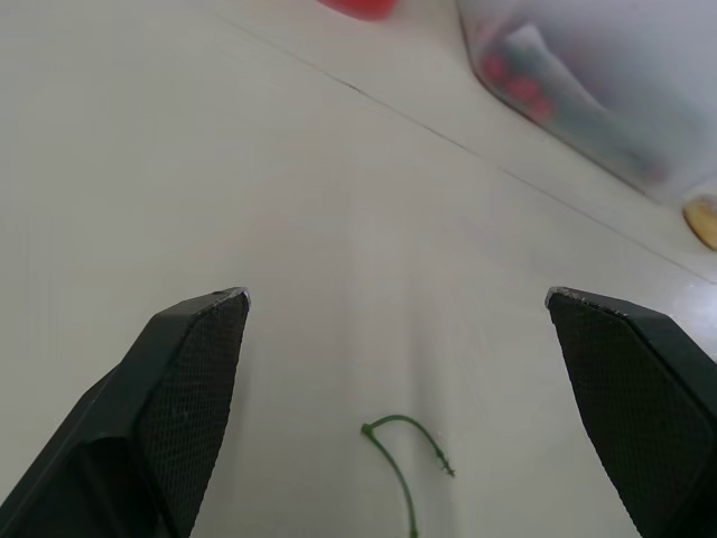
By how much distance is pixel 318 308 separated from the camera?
0.595 feet

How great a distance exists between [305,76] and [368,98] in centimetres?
4.8

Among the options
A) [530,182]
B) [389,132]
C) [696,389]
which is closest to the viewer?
[696,389]

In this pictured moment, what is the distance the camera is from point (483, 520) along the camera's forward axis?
17.1cm

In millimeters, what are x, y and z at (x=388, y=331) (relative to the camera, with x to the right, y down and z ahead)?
(12, 27, 196)

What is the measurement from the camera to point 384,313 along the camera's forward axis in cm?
20.0

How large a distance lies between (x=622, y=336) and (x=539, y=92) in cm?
41.2

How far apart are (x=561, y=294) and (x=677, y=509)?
0.144 ft

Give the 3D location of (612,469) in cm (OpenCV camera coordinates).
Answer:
(4.3, 3.4, 7.5)

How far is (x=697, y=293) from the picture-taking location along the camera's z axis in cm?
44.4

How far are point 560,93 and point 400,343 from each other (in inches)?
13.74

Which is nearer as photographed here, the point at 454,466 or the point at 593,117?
the point at 454,466

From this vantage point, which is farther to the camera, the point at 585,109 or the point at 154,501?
the point at 585,109

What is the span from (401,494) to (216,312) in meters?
0.11

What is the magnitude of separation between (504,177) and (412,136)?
8.9 cm

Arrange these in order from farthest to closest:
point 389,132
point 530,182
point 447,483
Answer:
point 530,182 → point 389,132 → point 447,483

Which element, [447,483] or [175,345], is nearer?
[175,345]

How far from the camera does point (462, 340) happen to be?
217 millimetres

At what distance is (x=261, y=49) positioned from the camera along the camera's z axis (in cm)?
25.8

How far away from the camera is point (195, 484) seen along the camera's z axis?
0.07m

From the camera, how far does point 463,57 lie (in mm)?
431

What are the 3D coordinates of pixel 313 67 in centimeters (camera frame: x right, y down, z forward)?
(-3.0, -12.7, 27.8)

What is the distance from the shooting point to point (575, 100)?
16.77 inches
